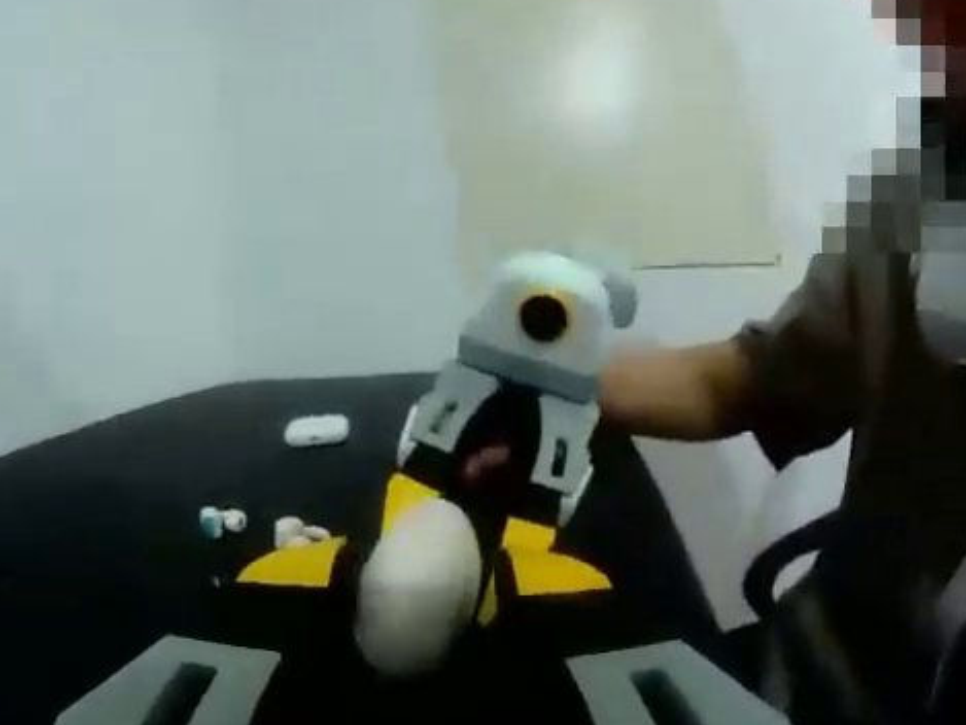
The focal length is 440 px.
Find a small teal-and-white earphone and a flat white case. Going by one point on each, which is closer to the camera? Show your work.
Small teal-and-white earphone: at (221, 520), depth ≈ 21.3 cm
Flat white case: at (316, 431), depth ≈ 37.0 cm
Compare the depths: 21.3 < 37.0
Closer: small teal-and-white earphone
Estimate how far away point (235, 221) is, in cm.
75.6
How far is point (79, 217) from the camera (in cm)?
46.1
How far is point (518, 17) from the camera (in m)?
0.580
